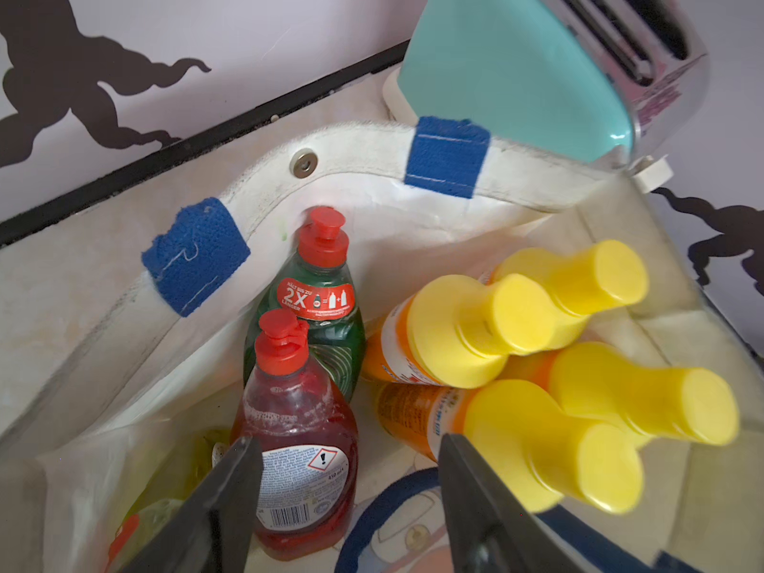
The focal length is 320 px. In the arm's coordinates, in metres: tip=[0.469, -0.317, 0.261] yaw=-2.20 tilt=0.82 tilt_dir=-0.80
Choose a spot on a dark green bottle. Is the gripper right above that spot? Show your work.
Dark green bottle: at (310, 287)
Where the gripper would land: (316, 424)
Error right in the image ≈ -0.008 m
Error up in the image ≈ 0.075 m
Image right, in the arm's axes = (cos(yaw), sin(yaw)) = (cos(-2.20), sin(-2.20)) = (-0.589, -0.808)
Image up, in the arm's axes = (-sin(yaw), cos(yaw)) = (0.808, -0.589)
Move = error right × image right + error up × image up = -0.008 × (-0.589, -0.808) + 0.075 × (0.808, -0.589) = (0.065, -0.038) m
Target = tip + move = (0.469, -0.317) + (0.065, -0.038) = (0.534, -0.355) m
Length of the move = √(0.065² + (-0.038)²) = 0.075 m
Lined up (within 0.02 m)? 0.075 ≥ 0.02, so no
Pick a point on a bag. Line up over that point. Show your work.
Bag: at (444, 196)
Where the gripper would land: (316, 424)
Error right in the image ≈ 0.065 m
Error up in the image ≈ 0.116 m
Image right, in the arm's axes = (cos(yaw), sin(yaw)) = (cos(-2.20), sin(-2.20)) = (-0.589, -0.808)
Image up, in the arm's axes = (-sin(yaw), cos(yaw)) = (0.808, -0.589)
Move = error right × image right + error up × image up = 0.065 × (-0.589, -0.808) + 0.116 × (0.808, -0.589) = (0.055, -0.121) m
Target = tip + move = (0.469, -0.317) + (0.055, -0.121) = (0.524, -0.438) m
Length of the move = √(0.055² + (-0.121)²) = 0.133 m
Already lined up (within 0.02 m)? 0.133 ≥ 0.02, so no
